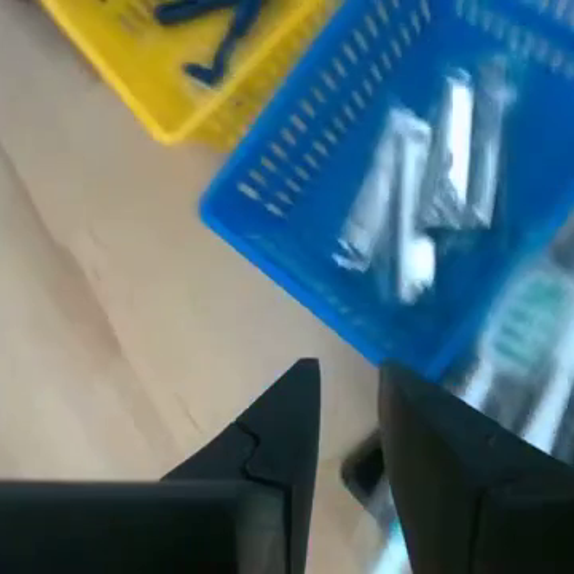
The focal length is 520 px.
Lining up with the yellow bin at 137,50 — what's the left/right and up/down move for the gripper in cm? 10.2cm left and 8.0cm up.
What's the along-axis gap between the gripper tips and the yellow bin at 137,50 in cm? Roughly 20.8cm.
